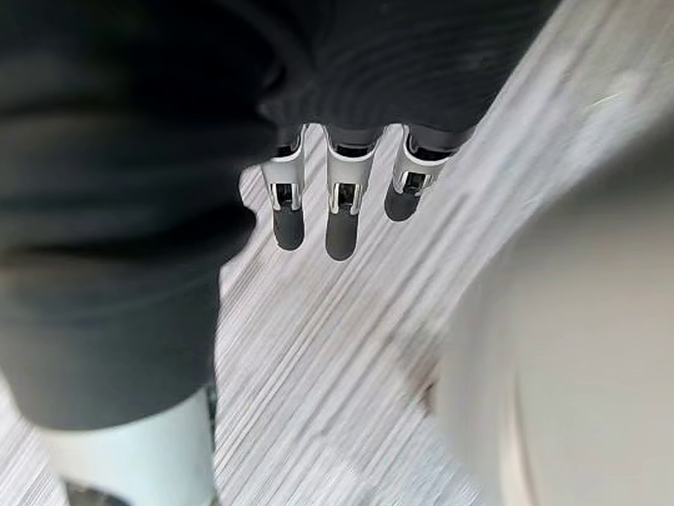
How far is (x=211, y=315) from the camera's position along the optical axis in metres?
0.06

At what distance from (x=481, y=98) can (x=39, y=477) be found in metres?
1.05

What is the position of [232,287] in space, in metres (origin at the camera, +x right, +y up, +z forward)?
(-0.199, -0.066, 0.708)

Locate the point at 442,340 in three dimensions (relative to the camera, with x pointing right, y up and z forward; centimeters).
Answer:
(15.2, -12.6, 55.3)

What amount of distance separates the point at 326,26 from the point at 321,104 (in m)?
0.02

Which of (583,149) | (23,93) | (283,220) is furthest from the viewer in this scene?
(583,149)

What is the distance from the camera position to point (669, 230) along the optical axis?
0.18 m

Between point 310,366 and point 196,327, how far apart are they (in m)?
0.58

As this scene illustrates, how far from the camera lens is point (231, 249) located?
5.9cm

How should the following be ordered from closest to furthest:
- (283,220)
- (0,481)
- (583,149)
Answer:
1. (283,220)
2. (583,149)
3. (0,481)

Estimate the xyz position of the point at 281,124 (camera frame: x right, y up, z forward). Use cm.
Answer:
(-1.0, 2.3, 6.8)

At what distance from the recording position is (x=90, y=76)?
37 mm

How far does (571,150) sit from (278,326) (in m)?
0.53

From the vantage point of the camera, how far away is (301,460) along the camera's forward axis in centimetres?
57.0

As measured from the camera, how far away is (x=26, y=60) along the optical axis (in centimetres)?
3.4

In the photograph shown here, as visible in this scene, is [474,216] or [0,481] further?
[0,481]

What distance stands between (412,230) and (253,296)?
306 mm

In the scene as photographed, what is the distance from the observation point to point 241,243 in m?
0.06

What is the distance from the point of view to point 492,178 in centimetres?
60.0

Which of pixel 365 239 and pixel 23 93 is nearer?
pixel 23 93

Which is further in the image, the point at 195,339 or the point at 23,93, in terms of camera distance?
the point at 195,339

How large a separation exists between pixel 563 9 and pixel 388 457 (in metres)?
0.76

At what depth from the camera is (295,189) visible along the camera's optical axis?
0.459ft
